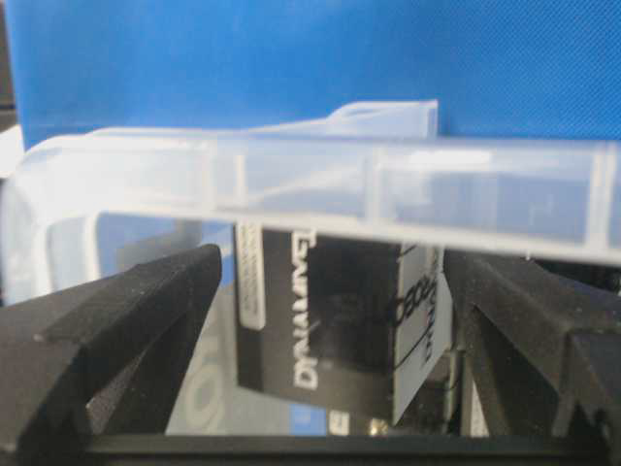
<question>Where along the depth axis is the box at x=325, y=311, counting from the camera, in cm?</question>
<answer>approximately 16.2 cm</answer>
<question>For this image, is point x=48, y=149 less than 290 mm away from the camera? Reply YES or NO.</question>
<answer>YES</answer>
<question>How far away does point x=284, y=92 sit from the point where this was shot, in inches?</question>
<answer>approximately 10.3 in</answer>
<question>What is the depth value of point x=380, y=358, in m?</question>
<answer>approximately 0.158 m</answer>
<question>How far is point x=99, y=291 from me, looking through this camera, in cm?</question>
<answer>approximately 10.8 cm</answer>
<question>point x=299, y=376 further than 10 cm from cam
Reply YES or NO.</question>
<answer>YES</answer>
